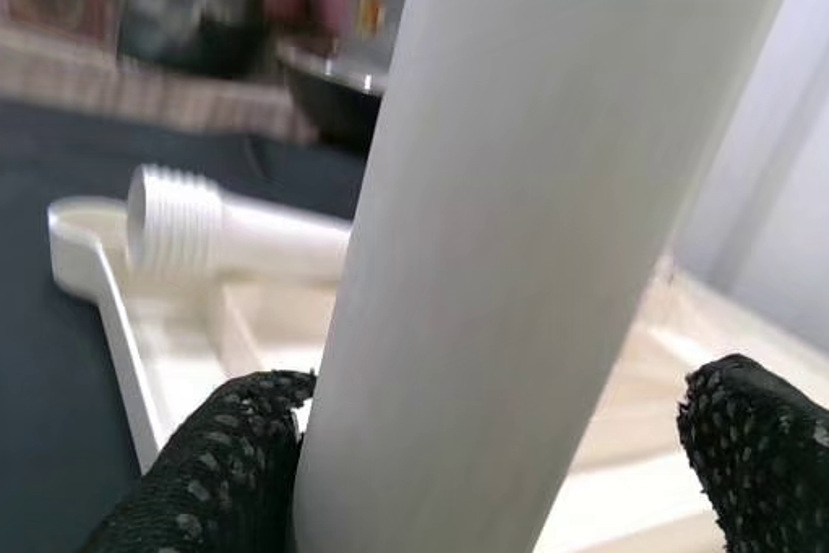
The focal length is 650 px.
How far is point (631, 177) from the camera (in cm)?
6.2
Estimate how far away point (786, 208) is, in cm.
64.8
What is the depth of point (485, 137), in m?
0.062
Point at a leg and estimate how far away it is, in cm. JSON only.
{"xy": [537, 211], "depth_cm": 6.2}
